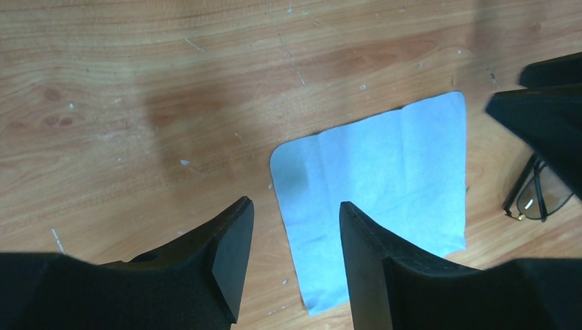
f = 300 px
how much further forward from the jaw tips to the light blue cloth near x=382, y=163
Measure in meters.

Only counting the approach direction, the light blue cloth near x=382, y=163 is forward of the fingertip plane by 0.043m.

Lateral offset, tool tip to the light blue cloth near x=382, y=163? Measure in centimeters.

For the fingers to line up with the light blue cloth near x=382, y=163, the hand should shift 5.5cm to the right.

